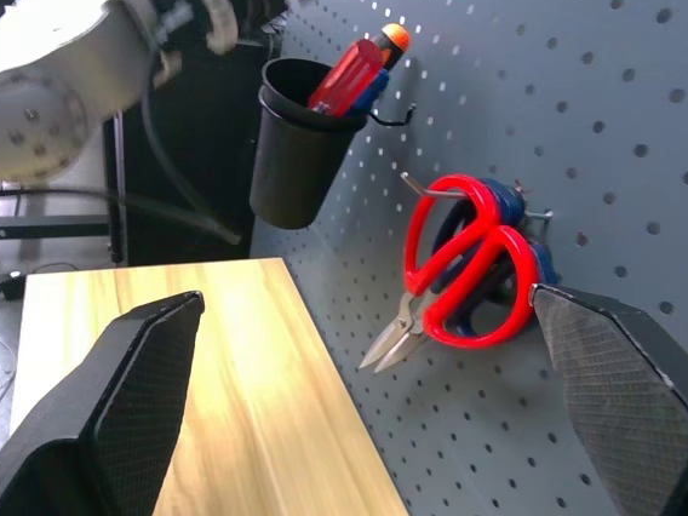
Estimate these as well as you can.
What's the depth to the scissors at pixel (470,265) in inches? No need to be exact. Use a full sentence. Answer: The z-distance from the camera to the scissors at pixel (470,265) is 10 inches.
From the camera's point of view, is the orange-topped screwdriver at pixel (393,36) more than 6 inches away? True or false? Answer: true
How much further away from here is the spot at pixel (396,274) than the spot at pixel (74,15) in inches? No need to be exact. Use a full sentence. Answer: Measured from the camera, the spot at pixel (396,274) sits behind the spot at pixel (74,15) by 6 inches.
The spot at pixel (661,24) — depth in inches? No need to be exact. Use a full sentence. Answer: The distance from the camera to the spot at pixel (661,24) comes out to 8 inches.
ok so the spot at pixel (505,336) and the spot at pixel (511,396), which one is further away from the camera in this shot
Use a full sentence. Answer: Between the spot at pixel (511,396) and the spot at pixel (505,336), the one that lies farther from the camera is the spot at pixel (511,396).
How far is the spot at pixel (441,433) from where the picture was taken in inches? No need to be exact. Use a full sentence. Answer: The distance from the camera to the spot at pixel (441,433) is 13 inches.
